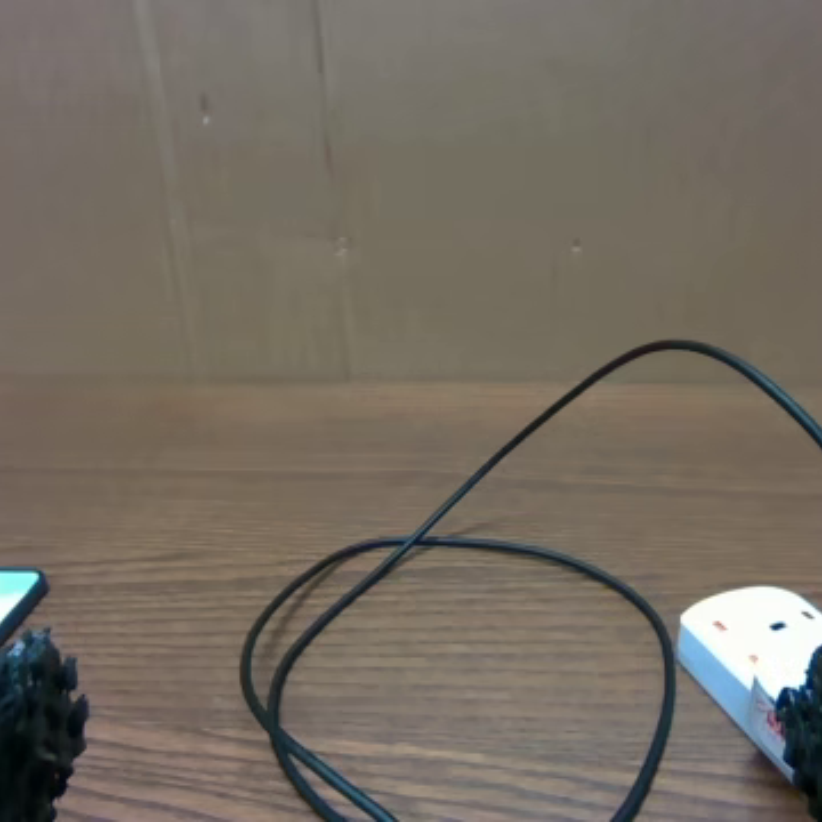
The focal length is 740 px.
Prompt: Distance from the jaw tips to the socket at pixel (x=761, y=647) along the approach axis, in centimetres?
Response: Around 17.0 centimetres

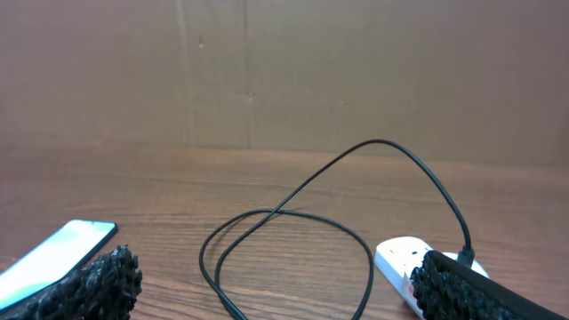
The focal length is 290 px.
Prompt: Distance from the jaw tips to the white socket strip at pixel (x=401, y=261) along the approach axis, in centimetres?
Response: Around 16.3 centimetres

